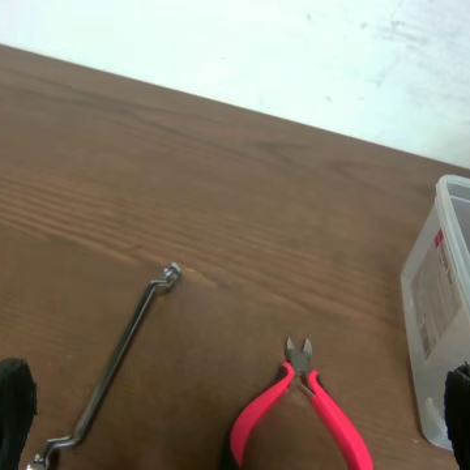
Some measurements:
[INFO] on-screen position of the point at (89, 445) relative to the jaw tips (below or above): below
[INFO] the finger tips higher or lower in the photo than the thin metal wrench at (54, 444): higher
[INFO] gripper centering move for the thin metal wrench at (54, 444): 9.8 cm to the left, 12.4 cm down
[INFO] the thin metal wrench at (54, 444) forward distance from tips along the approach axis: 7.9 cm
